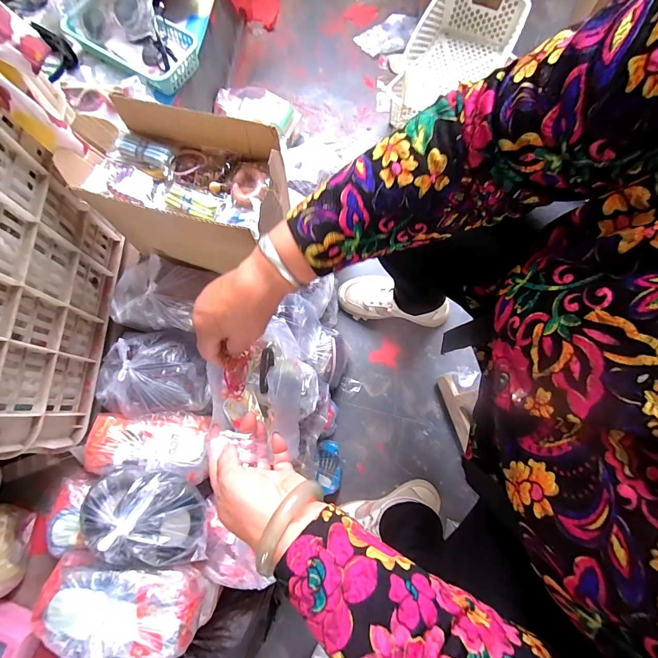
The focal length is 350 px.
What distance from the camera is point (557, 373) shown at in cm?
21.4

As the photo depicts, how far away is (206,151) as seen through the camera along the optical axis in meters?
0.49

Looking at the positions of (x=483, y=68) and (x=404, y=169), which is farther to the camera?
(x=483, y=68)

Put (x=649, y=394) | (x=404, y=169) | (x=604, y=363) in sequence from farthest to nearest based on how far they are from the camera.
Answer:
(x=404, y=169)
(x=604, y=363)
(x=649, y=394)

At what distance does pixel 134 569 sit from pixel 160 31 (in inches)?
37.42

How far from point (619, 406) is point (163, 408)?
541 mm

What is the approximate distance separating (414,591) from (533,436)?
135mm

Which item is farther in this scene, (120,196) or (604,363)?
(120,196)

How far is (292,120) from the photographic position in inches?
33.24

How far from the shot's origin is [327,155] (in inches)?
32.56

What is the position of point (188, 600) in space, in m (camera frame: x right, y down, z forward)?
(-0.176, 0.340, 0.436)

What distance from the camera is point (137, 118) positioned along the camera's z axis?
0.46 metres

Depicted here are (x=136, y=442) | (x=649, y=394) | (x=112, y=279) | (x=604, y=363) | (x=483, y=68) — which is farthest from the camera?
(x=483, y=68)

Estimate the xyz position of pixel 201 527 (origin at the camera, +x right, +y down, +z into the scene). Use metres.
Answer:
(-0.176, 0.274, 0.481)

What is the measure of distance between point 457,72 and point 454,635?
1.07m

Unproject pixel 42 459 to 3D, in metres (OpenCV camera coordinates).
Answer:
(-0.438, 0.200, 0.533)

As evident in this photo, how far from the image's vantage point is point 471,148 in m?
0.26

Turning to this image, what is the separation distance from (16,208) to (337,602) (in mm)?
512

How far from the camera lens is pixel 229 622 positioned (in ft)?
1.78

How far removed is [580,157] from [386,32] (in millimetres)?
1097

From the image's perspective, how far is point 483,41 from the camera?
863mm

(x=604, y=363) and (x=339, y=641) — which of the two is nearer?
(x=604, y=363)

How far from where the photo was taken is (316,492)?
0.29m
